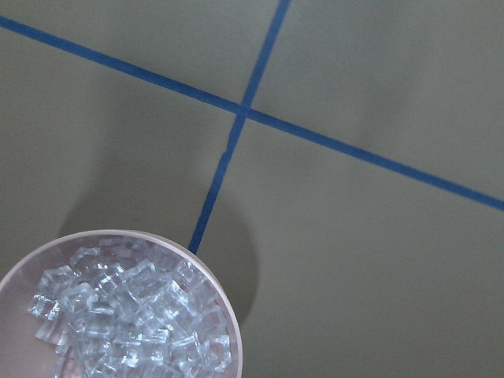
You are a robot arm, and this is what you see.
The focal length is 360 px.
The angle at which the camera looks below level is 84°.
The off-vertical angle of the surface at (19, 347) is 12°.
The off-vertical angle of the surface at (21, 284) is 12°.
